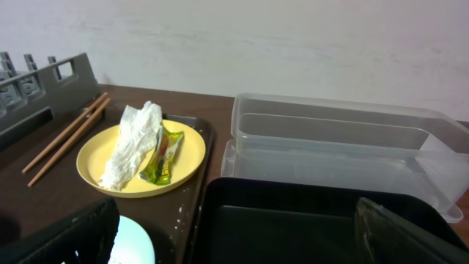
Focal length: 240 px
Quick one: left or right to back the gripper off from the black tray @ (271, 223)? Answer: Left.
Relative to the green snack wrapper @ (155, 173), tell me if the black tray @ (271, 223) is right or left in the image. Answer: Right.
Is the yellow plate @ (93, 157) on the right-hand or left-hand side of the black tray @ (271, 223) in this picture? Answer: Left.
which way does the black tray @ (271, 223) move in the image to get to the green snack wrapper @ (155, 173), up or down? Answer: Up.
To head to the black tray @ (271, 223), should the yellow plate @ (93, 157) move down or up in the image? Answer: Down.
